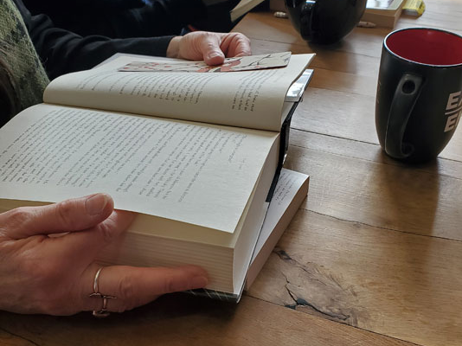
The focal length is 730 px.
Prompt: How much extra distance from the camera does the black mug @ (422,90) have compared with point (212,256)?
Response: about 105mm

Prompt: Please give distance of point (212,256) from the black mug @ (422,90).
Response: about 237mm

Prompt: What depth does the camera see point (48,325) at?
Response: about 523mm

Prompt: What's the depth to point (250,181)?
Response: about 541mm

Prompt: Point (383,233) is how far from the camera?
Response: about 594mm

